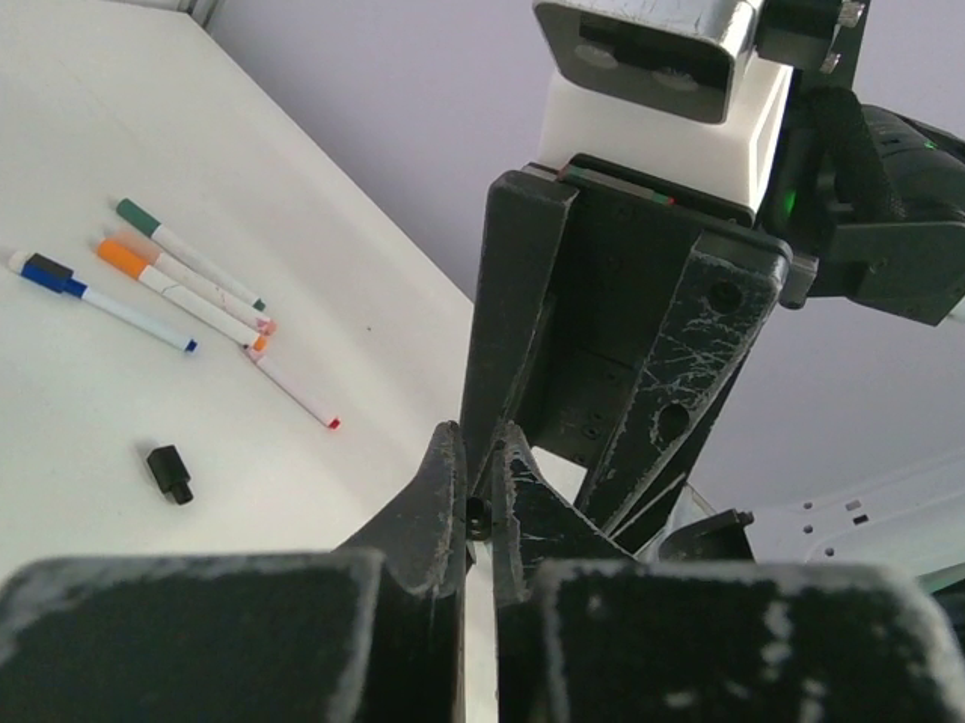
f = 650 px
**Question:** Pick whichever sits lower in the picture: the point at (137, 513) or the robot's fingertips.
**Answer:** The point at (137, 513)

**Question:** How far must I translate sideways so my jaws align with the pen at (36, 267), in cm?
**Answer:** Left 26.4 cm

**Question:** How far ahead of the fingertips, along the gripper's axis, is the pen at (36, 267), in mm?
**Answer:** About 203 mm

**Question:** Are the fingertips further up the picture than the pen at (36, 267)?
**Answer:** No

